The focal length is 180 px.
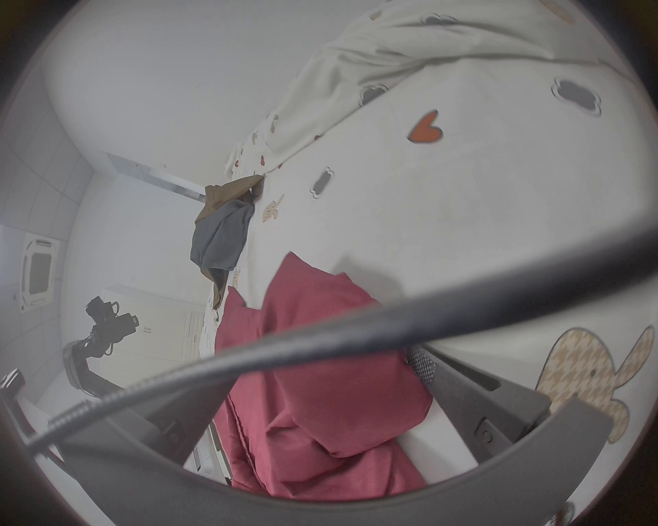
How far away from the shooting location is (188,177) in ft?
5.18

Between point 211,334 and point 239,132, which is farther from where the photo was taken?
point 239,132

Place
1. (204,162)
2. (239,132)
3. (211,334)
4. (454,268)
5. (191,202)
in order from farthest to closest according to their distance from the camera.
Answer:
(191,202) → (204,162) → (239,132) → (211,334) → (454,268)

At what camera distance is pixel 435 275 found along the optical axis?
0.09 meters

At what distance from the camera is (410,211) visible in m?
0.12

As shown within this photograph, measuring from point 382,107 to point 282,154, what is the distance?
349mm

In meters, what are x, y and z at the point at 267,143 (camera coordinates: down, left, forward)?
(-0.384, 0.196, 0.490)

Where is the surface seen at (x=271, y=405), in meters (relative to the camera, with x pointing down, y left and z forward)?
(0.175, 0.069, 0.178)

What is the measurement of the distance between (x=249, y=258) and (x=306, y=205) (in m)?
0.23

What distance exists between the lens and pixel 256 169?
0.70 meters

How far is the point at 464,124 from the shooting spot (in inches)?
3.55

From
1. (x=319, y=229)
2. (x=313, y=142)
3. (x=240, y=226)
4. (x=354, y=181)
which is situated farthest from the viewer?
(x=240, y=226)

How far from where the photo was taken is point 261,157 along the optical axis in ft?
2.09

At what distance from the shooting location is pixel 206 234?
469 millimetres

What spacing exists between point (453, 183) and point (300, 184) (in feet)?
0.83

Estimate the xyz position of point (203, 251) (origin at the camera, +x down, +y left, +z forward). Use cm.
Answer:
(-3.8, 38.3, 48.1)

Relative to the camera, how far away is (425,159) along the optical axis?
114 millimetres

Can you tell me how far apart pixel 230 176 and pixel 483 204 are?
4.191 ft

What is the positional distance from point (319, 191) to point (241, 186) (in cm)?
42.0

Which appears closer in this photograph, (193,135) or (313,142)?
(313,142)

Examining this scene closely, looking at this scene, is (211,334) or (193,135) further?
(193,135)

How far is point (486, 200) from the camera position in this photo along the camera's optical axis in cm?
7.6

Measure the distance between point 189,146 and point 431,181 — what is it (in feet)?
5.92
